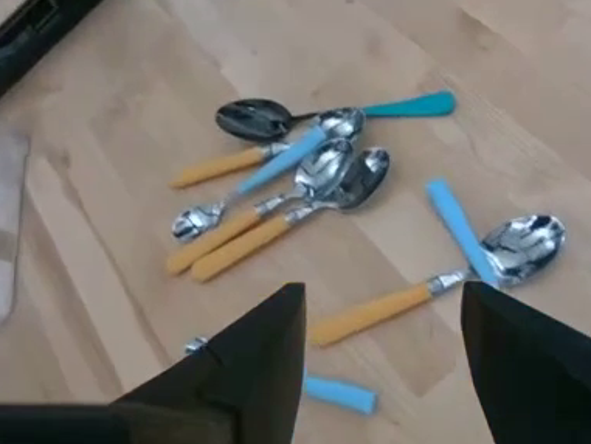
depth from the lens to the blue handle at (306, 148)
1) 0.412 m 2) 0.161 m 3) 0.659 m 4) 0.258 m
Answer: 1
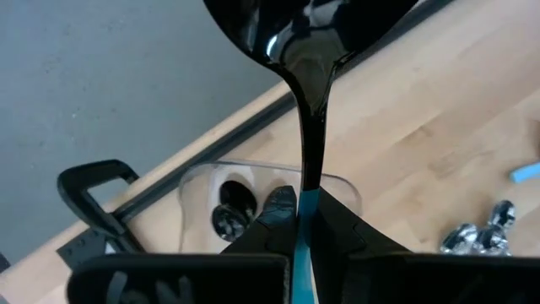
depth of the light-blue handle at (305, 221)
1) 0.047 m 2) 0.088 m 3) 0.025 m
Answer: 2
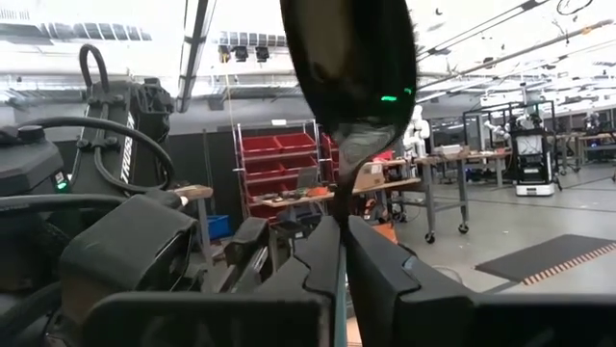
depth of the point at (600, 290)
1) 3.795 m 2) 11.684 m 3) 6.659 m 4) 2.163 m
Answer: 4
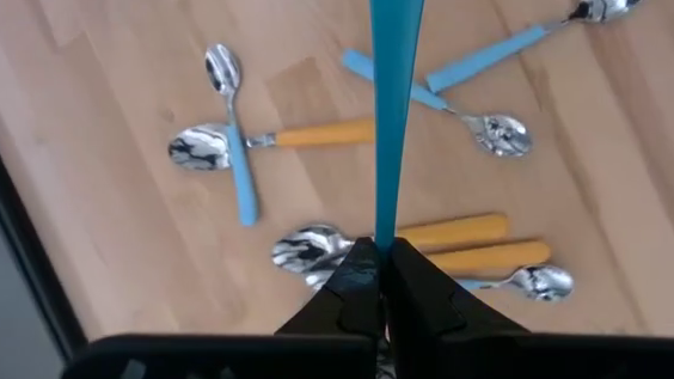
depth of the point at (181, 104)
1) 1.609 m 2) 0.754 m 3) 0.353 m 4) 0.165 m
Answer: 3
